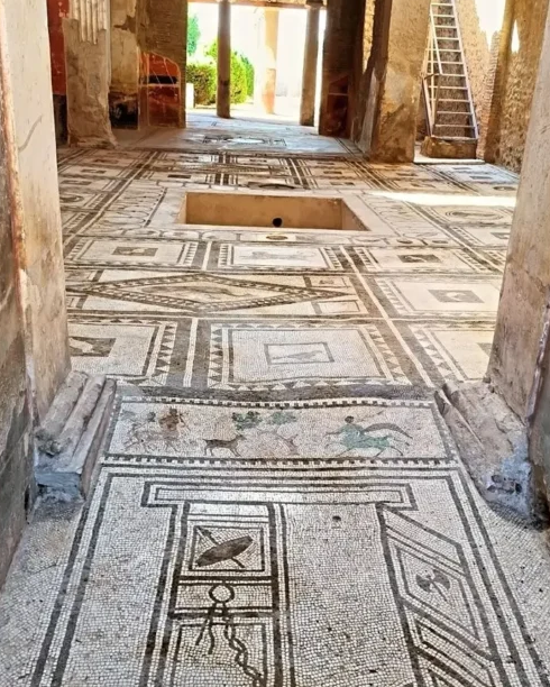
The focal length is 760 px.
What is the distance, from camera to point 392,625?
1310mm

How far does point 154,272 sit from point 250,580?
219cm

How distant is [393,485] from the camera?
174 cm

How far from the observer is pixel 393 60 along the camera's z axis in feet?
24.4

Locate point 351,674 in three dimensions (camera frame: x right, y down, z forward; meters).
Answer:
(0.13, 0.54, 1.21)

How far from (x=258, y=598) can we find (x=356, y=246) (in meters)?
2.99

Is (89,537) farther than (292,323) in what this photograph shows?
No

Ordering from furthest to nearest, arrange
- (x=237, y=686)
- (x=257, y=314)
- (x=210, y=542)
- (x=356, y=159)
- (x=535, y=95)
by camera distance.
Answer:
(x=356, y=159) → (x=257, y=314) → (x=535, y=95) → (x=210, y=542) → (x=237, y=686)

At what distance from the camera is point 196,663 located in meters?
1.21

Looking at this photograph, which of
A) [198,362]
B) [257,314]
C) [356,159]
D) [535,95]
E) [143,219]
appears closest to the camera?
[535,95]

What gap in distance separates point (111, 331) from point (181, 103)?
323 inches

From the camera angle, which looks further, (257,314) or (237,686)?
(257,314)

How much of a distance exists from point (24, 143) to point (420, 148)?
8655 millimetres

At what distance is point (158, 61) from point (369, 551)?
9.41 meters

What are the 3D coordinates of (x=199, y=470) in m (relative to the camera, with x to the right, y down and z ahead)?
(-0.18, 0.30, 1.77)

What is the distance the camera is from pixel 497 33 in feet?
29.0

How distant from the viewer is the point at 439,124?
8.79 metres

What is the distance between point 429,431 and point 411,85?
20.4ft

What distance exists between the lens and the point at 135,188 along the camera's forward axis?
5531mm

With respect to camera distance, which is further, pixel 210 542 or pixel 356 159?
pixel 356 159

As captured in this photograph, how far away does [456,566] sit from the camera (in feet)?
4.85

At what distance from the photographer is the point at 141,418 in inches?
78.7

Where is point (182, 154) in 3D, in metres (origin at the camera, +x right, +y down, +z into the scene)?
(-0.89, -1.81, 7.49)
